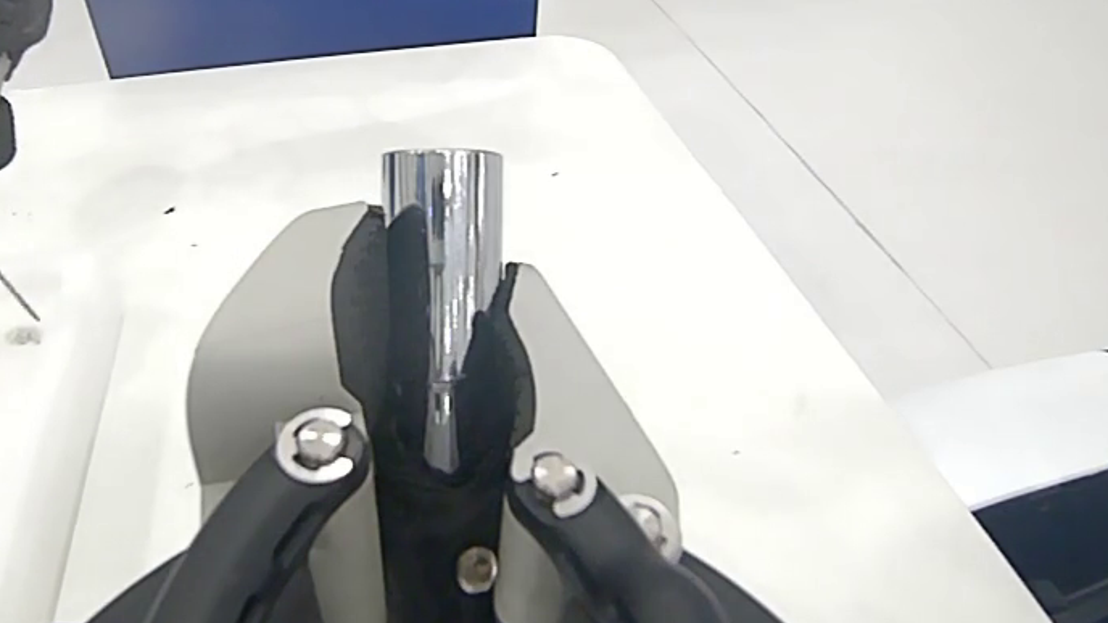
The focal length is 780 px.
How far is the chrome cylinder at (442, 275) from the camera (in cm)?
12.7
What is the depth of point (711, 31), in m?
2.040
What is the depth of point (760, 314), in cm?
41.9
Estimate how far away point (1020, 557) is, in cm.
63.6
